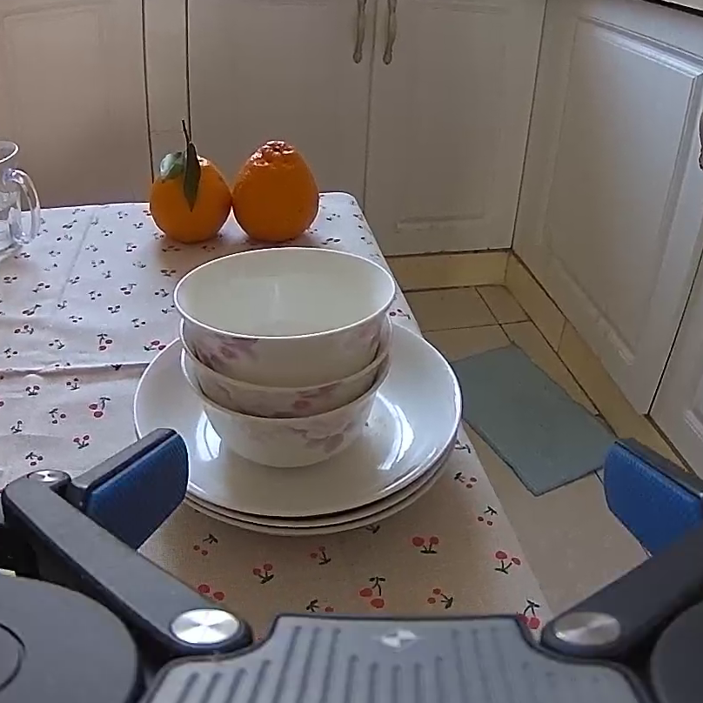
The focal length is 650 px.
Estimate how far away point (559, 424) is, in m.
1.20
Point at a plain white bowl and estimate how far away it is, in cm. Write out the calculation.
Pixel: (301, 440)
Edge pixels: (218, 432), (366, 419)
Apparent span = √((366 - 218)² + (432 - 419)²) = 149 px
Physical span ≈ 7.5 cm
Distance from the camera = focal length · physical span / apparent span = 650 · 7.5 / 149 = 32.7 cm
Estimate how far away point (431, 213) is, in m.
1.49
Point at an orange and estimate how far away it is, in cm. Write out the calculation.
Pixel: (272, 193)
Edge pixels: (246, 160), (304, 230)
Apparent span = √((304 - 246)² + (230 - 160)²) = 91 px
Physical span ≈ 8.3 cm
Distance from the camera = focal length · physical span / apparent span = 650 · 8.3 / 91 = 59.3 cm
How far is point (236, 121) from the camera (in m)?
1.26
